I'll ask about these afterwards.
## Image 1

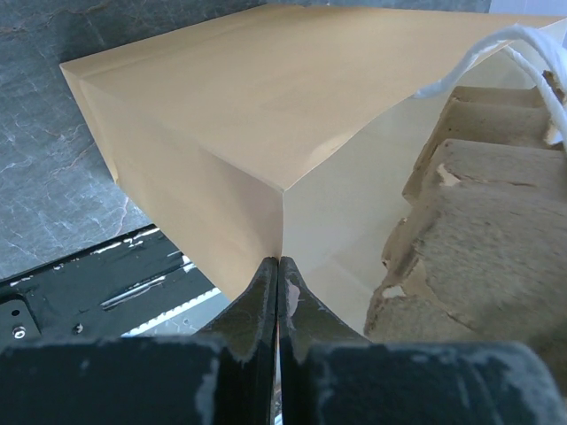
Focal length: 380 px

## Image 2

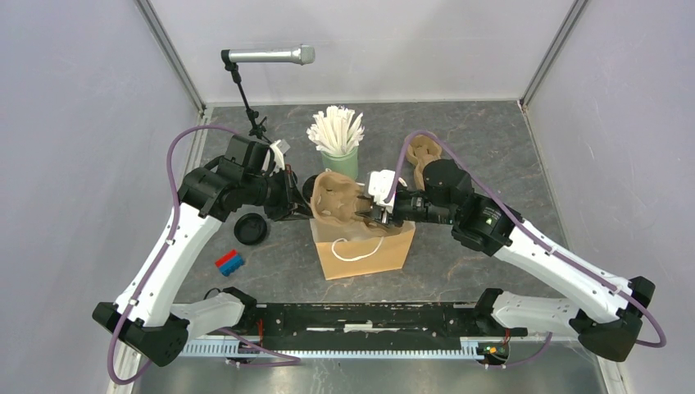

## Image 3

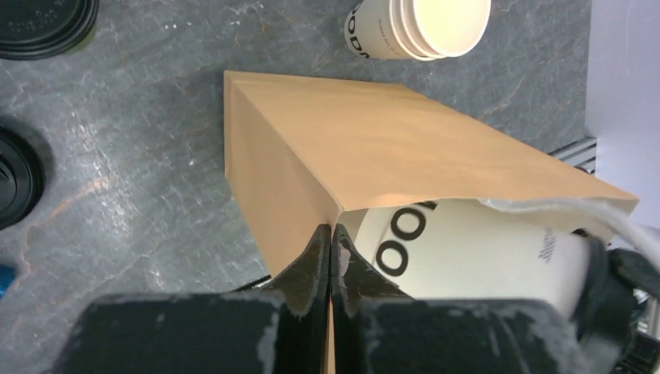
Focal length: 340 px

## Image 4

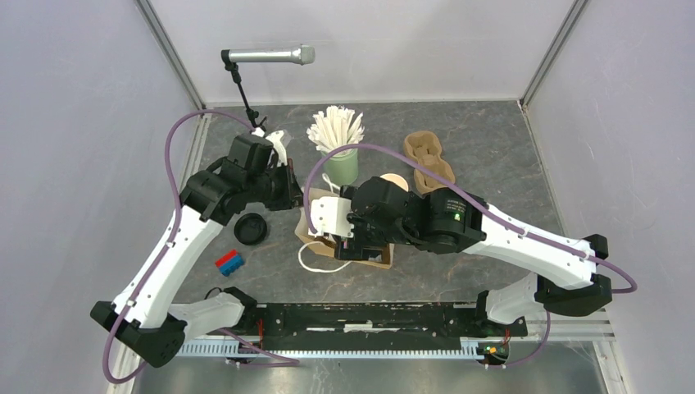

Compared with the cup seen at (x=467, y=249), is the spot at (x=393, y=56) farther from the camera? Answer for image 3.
yes
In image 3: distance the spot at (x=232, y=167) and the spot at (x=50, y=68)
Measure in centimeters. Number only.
17.0
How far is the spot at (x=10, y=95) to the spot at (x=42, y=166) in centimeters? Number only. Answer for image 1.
6.0
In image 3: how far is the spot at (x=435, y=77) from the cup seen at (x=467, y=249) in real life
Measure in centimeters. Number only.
36.7
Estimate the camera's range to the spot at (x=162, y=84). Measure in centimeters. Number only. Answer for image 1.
21.3
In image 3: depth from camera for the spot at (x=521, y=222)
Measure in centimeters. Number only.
17.0
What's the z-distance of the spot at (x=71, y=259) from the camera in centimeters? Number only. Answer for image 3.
32.2
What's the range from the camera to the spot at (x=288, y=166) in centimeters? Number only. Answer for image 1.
12.9
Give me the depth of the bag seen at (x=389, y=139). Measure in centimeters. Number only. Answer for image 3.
21.8
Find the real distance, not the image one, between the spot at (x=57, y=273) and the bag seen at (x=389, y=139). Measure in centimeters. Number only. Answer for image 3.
33.7
